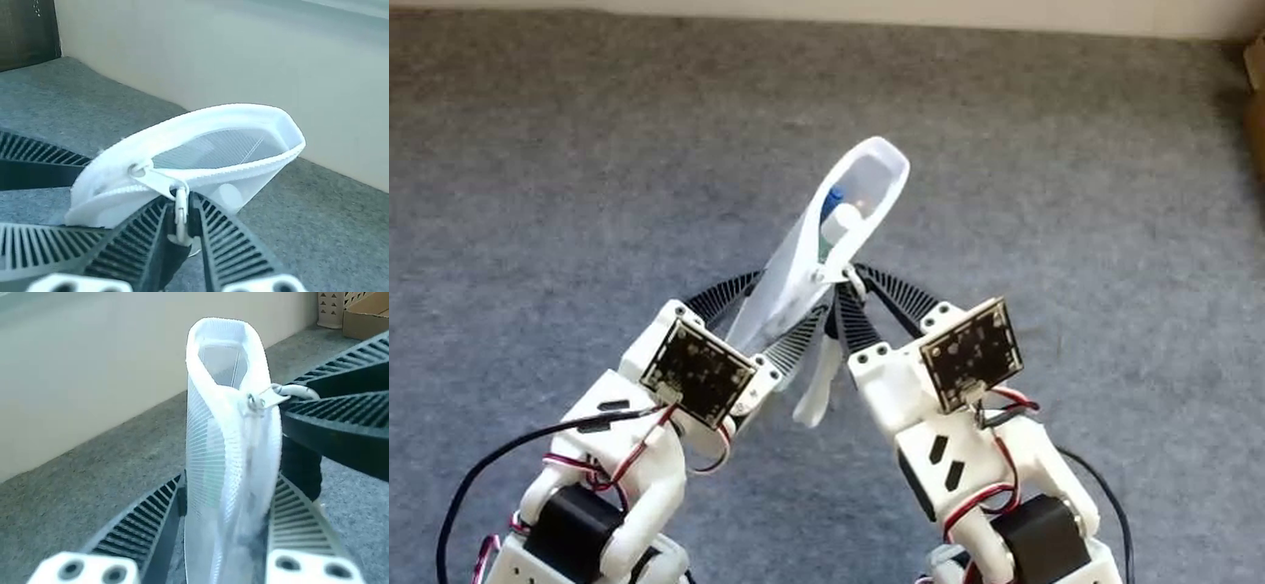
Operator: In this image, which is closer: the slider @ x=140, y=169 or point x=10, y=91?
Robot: the slider @ x=140, y=169
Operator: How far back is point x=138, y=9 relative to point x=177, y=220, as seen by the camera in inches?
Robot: approx. 17.7 inches
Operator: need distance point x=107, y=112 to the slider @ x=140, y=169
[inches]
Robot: approx. 17.7 inches
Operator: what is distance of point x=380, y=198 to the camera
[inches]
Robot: approx. 18.4 inches
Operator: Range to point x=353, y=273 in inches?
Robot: approx. 13.6 inches
